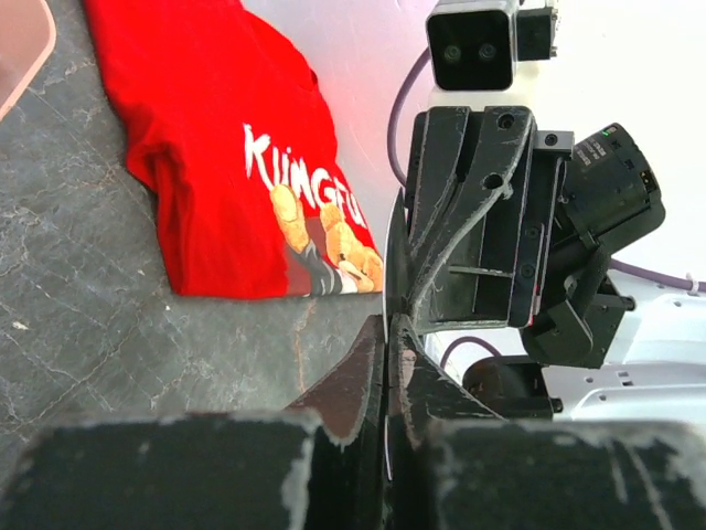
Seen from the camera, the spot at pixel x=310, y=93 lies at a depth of 57.5 centimetres.
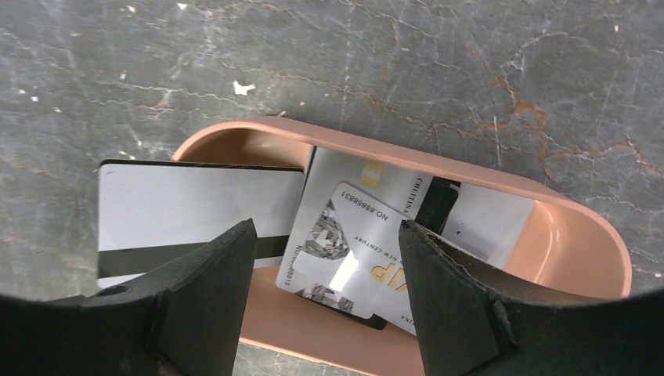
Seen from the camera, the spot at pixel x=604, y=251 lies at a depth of 13.3 centimetres.
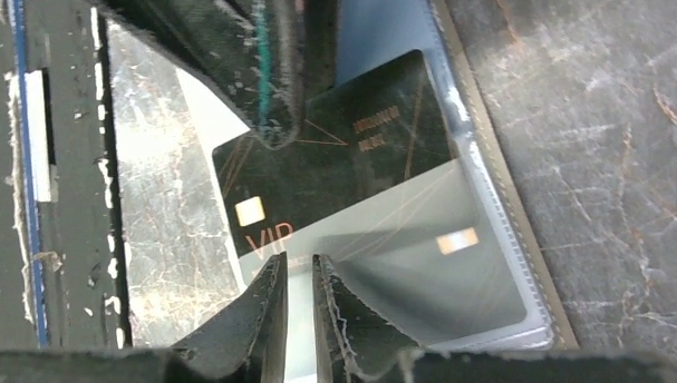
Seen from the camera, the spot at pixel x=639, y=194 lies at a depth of 13.1 centimetres.
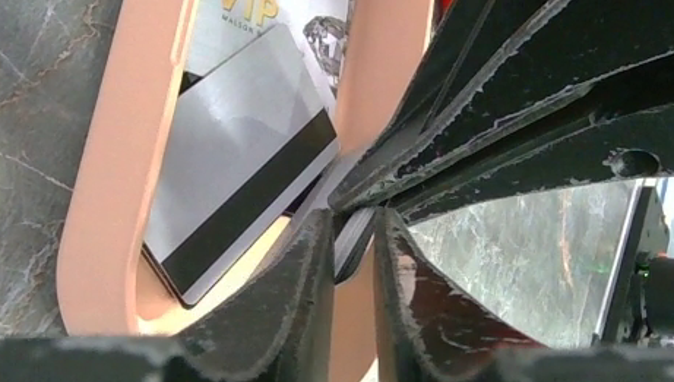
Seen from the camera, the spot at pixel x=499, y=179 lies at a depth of 14.2 centimetres.
